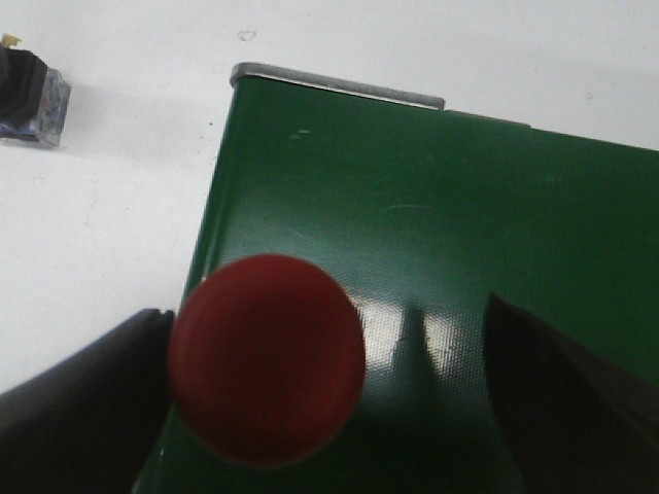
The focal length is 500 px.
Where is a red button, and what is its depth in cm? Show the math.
Pixel: (269, 360)
Opposite edges: (267, 254), (267, 465)
Size in pixels = 465 - 254 = 211 px
True size ≈ 3.8 cm
Depth = focal length × true size / size in pixels = 500 × 3.8 / 211 = 9.0 cm
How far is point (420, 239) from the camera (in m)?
0.178
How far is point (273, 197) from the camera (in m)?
0.179
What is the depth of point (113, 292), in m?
0.238
